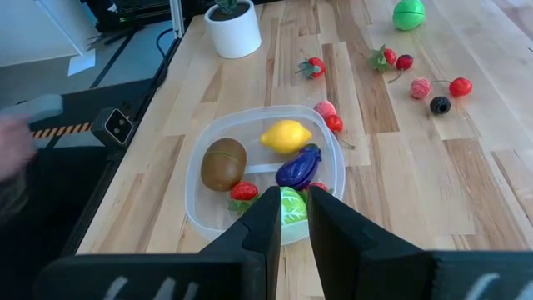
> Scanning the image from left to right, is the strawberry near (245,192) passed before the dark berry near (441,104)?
yes
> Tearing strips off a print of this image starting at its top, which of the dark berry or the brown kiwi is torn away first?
the dark berry
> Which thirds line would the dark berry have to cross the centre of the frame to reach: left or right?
left
